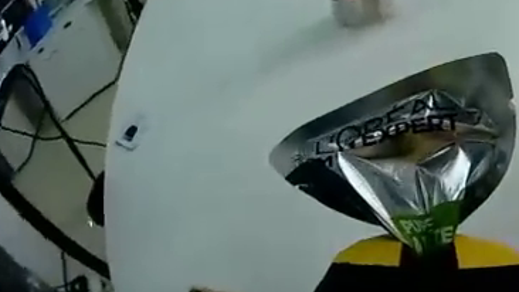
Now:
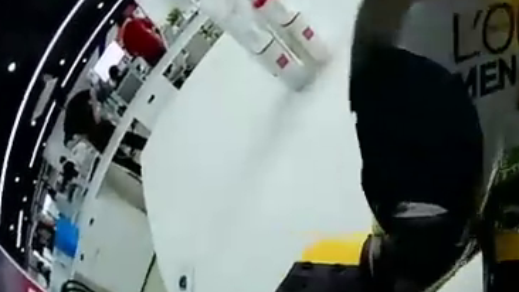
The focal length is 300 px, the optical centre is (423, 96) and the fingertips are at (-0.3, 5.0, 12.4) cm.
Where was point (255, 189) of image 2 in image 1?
[256, 89]
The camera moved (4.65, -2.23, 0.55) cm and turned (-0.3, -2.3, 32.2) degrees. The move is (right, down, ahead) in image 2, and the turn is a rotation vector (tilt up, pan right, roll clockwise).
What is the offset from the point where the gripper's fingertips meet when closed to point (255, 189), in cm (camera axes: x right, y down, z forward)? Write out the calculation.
Same point in image 1: (256, 89)
Lens distortion: too large to triangulate
Estimated depth ~ 30.2 cm
Right of the camera ~ -19.7 cm
Down from the camera ~ 10.9 cm
From the fingertips = (right, down, depth) - fingertips = (-19.7, 10.9, 30.2) - (-0.3, 5.0, 12.4) = (-19.4, 5.9, 17.8) cm
Would the fingertips close on that exact spot? no
